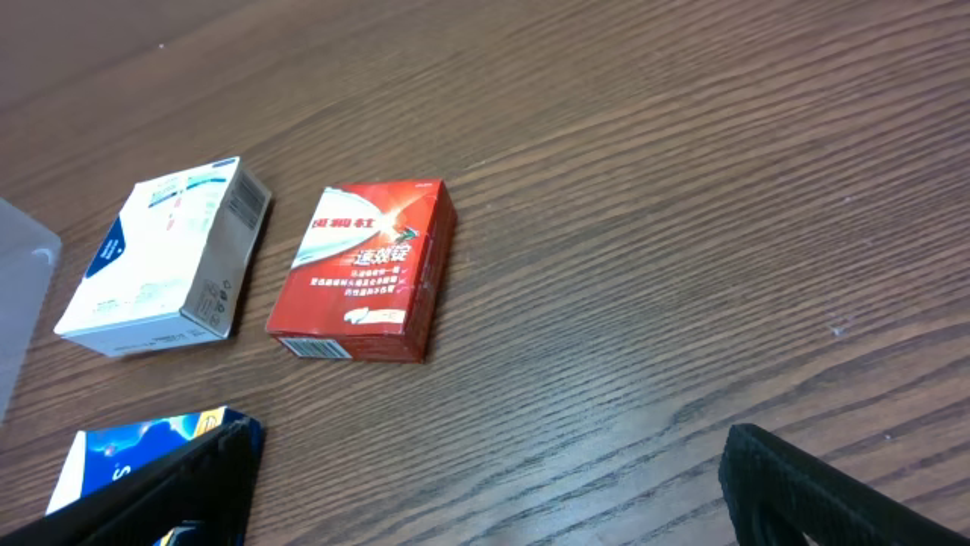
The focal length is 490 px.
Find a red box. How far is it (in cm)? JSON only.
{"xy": [355, 304], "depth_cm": 21.8}
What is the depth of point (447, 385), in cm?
21.5
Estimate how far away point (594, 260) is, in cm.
22.9
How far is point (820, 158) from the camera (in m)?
0.224
